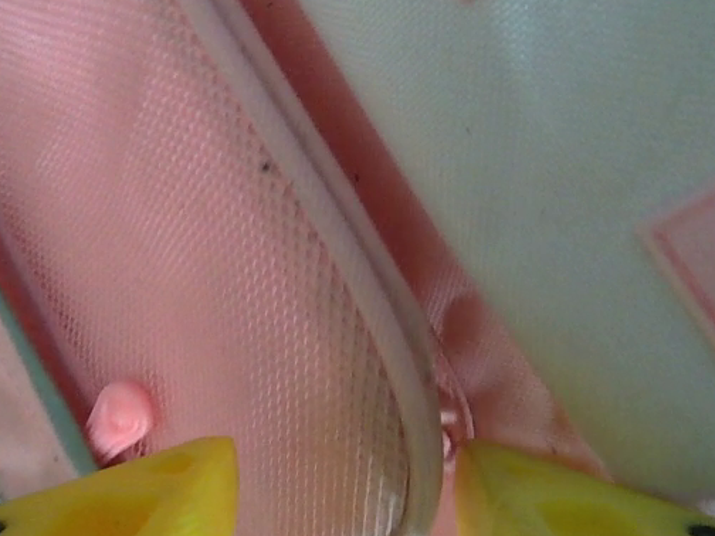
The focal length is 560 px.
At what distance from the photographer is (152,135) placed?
10.3 cm

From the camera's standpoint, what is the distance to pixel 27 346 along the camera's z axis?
0.475 feet

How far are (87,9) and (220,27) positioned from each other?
0.104 feet

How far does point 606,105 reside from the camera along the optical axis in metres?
0.069

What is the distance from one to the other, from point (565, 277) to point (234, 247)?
0.056m

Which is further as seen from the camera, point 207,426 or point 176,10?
point 207,426

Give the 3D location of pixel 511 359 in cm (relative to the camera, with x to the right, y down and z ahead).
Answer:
(2.5, 1.5, 9.1)

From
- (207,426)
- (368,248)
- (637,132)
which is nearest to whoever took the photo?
(637,132)

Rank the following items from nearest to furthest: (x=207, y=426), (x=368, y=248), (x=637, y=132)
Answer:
(x=637, y=132) → (x=368, y=248) → (x=207, y=426)

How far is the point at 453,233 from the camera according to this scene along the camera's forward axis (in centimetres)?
8.6

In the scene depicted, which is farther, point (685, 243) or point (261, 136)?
point (261, 136)

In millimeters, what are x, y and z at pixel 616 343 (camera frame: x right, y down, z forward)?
(36, 10, 78)

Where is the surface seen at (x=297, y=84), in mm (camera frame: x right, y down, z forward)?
(-10, -31, 95)

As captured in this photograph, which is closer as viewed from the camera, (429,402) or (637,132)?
(637,132)

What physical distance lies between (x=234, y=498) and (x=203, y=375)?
0.033 metres

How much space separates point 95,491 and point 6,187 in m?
0.096

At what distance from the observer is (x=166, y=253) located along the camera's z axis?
111mm

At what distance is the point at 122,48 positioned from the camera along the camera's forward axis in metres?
0.101

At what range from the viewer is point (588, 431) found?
3.35 inches

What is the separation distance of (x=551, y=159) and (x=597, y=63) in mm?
13

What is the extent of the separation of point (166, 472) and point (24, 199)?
0.090 meters

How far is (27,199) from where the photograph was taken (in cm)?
13.1

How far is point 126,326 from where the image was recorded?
0.126 meters
